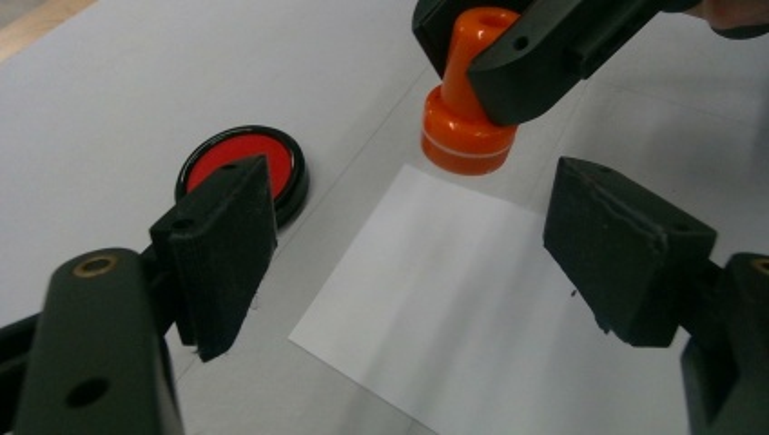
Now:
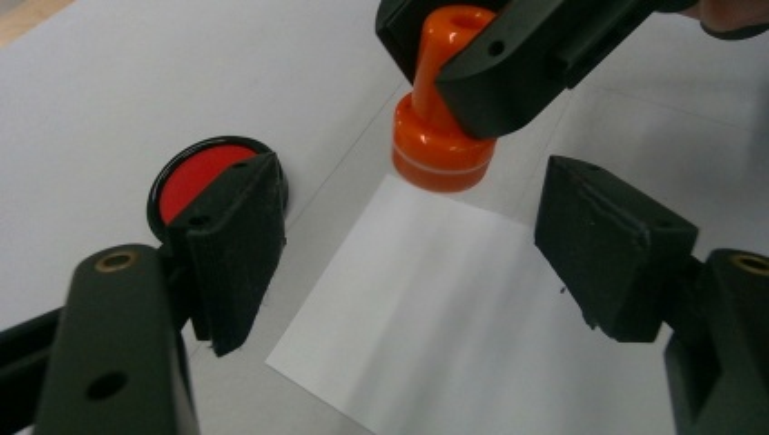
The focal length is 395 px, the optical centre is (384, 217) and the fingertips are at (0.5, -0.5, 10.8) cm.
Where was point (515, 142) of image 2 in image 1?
[532, 131]
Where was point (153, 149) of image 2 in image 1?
[177, 138]
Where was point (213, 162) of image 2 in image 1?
[239, 149]
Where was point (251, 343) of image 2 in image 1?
[270, 323]
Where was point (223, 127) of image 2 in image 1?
[248, 117]
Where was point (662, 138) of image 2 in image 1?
[671, 134]
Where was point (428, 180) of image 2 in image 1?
[454, 163]
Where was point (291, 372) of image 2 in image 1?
[312, 348]
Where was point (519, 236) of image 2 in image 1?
[531, 225]
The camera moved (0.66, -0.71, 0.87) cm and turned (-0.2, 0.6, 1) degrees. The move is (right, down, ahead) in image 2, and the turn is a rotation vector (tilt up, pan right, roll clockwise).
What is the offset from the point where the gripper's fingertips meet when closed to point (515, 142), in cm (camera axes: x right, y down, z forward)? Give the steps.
In image 1: (532, 131)
Lens distortion: small, but the point shifts too little to triangulate reliably
Depth ≈ 20.7 cm
Right of the camera = (x - centre x) × depth / focal length = (515 - 384) × 20.7 / 395 = 6.9 cm
Down from the camera = (y - centre y) × depth / focal length = (142 - 217) × 20.7 / 395 = -3.9 cm
From the fingertips = (right, down, depth) - fingertips = (6.9, -3.9, 20.7) - (0.5, -0.5, 10.8) = (6.4, -3.4, 9.9) cm
Would the fingertips close on that exact spot? no
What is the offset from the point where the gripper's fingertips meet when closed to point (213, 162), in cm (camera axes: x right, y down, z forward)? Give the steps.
In image 1: (239, 149)
Lens distortion: small
Without the rotation = (239, 149) rotated by (0.2, -0.6, -1) degrees = (233, 150)
Disparity in x = 233 - 213 = 20 px
Pixels from centre = 233 - 384 = -151 px
Depth = (focal length × move right - pixels from centre × move ahead) / disparity = (395 × 0.66 - (-151) × 0.87) / 20 = (260.7 - (-131.37)) / 20 = 392.07 / 20 = 19.6 cm
Right of the camera = (x - centre x) × depth / focal length = (213 - 384) × 19.6 / 395 = -8.5 cm
Down from the camera = (y - centre y) × depth / focal length = (162 - 217) × 19.6 / 395 = -2.7 cm
From the fingertips = (right, down, depth) - fingertips = (-8.5, -2.7, 19.6) - (0.5, -0.5, 10.8) = (-9.0, -2.2, 8.8) cm
Would the fingertips close on that exact spot? no
